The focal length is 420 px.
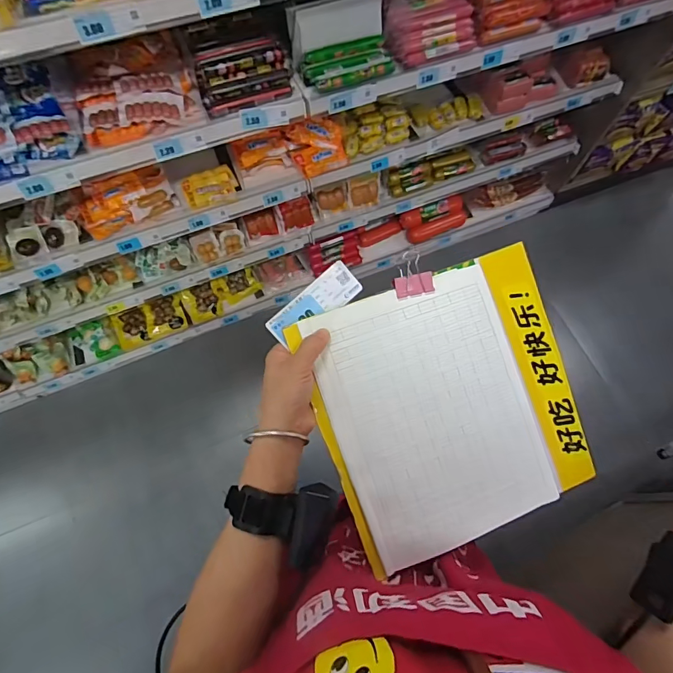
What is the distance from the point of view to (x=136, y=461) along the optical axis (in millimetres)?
1353

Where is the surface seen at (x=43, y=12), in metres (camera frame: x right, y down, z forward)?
(-0.435, -0.481, 0.623)

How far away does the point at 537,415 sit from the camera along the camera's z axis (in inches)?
17.72

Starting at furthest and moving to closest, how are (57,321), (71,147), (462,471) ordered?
(57,321), (71,147), (462,471)

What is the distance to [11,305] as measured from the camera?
112.8 cm

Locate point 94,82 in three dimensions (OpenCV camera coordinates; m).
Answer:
(-0.481, -0.505, 0.834)

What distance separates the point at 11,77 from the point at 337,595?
105.4 centimetres

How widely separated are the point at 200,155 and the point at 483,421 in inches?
39.03

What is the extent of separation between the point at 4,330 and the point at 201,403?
22.90 inches

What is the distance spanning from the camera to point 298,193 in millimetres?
1100

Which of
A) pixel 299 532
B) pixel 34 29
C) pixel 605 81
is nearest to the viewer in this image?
pixel 299 532

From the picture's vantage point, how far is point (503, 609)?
0.284 meters

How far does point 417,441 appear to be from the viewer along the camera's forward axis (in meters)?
0.414

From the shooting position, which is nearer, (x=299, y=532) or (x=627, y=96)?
(x=299, y=532)

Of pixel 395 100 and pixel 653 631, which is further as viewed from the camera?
pixel 395 100

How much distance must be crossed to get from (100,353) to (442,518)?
51.47 inches

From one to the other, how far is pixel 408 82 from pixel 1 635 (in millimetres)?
1817

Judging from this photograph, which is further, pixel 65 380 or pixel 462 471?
pixel 65 380

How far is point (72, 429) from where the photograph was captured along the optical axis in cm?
135.3

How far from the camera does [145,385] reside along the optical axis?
4.541 feet

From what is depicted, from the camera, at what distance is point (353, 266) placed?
153.8 cm

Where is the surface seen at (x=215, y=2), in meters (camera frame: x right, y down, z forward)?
(-0.199, -0.546, 0.687)

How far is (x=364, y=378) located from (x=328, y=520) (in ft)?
0.442
